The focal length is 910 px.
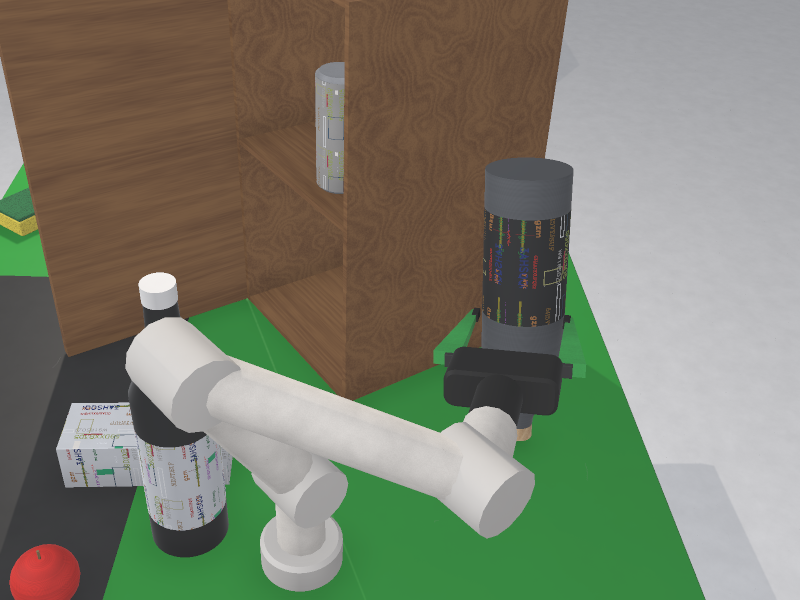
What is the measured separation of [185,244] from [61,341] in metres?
0.203

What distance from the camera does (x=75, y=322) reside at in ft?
3.618

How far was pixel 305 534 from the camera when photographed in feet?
2.744

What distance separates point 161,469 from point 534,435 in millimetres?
437

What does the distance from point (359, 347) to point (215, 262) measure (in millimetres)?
258

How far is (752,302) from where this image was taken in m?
2.729

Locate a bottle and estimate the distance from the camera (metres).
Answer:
(176, 456), 0.808 metres

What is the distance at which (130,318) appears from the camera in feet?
3.760

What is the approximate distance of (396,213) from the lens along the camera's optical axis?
0.968 metres

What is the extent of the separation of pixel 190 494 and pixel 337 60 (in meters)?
0.569

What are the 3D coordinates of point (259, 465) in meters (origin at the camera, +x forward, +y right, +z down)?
(0.746, -0.116, 0.136)

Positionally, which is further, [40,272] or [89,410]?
[40,272]

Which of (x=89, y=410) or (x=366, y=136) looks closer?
(x=366, y=136)

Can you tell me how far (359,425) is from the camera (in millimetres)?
658

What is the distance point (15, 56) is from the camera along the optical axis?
0.906 m

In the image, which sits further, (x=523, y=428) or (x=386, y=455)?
(x=523, y=428)

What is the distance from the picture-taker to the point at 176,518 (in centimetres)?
85.5

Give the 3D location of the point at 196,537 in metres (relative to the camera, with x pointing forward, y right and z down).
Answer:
(0.875, -0.197, 0.230)
